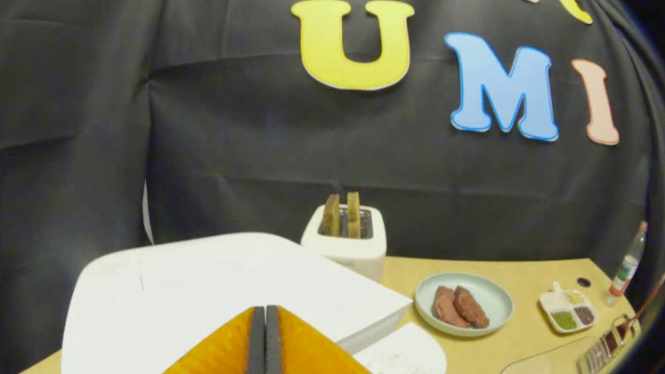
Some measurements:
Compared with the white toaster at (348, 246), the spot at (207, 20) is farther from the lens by 0.312 metres.
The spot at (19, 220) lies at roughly 0.400 metres from the camera.
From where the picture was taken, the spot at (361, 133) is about 0.756 metres away.
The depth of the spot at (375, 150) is 0.760 metres.
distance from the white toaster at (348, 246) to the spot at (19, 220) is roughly 0.850 metres
